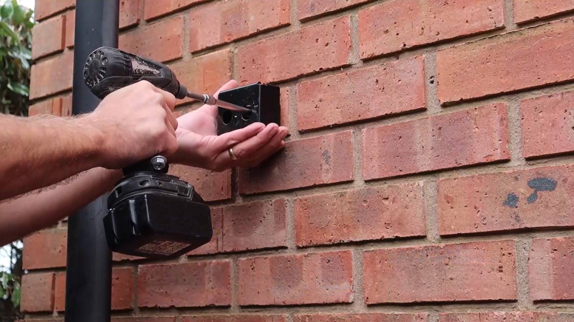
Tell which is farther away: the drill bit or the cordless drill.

drill bit

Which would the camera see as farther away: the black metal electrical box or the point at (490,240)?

black metal electrical box

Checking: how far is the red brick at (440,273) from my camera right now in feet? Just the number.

3.9

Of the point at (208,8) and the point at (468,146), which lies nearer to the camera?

point at (468,146)

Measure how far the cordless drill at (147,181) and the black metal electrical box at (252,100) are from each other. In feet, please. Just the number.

0.9

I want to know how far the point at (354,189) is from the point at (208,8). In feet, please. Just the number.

1.2

